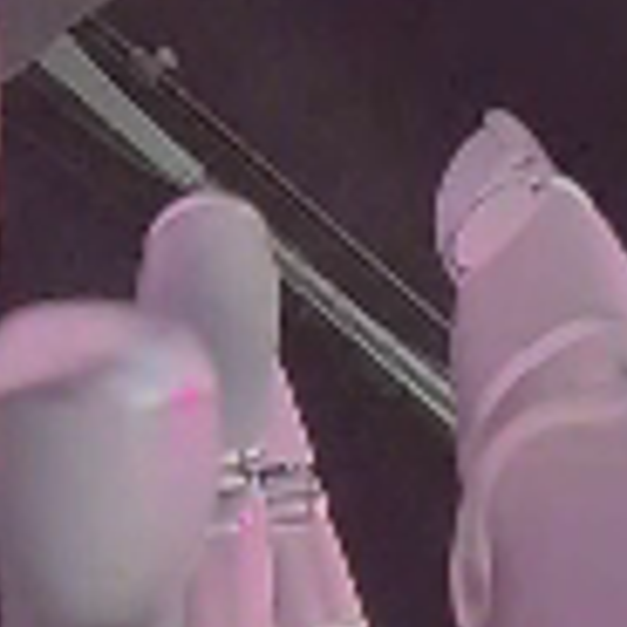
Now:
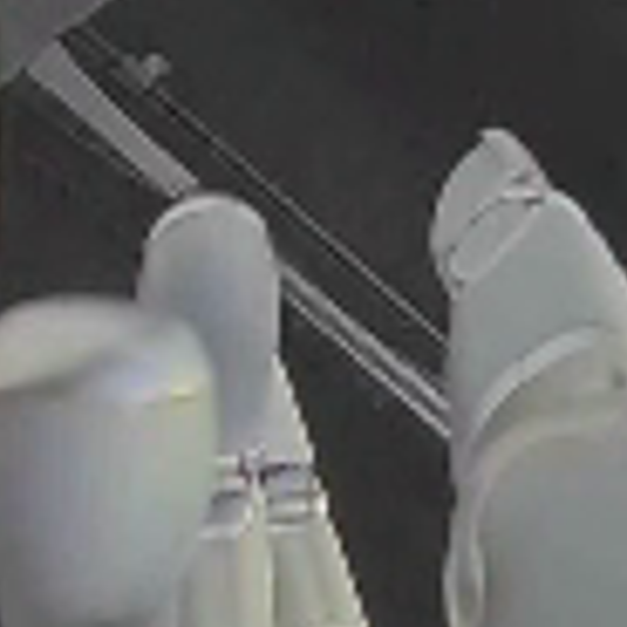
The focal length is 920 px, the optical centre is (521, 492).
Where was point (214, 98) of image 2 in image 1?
[222, 88]
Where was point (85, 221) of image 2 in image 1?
[95, 210]
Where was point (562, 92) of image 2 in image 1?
[568, 80]
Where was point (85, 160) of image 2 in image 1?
[95, 150]
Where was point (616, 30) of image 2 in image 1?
[625, 22]
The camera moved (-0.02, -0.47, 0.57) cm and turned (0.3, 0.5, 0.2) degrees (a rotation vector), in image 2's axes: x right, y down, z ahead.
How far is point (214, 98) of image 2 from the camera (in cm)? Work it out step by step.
Same point in image 1: (222, 88)
Lens distortion: too large to triangulate
Depth by eye ≈ 105.1 cm
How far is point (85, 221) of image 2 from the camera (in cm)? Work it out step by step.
Same point in image 1: (95, 210)
Lens distortion: too large to triangulate
Depth by eye ≈ 89.3 cm
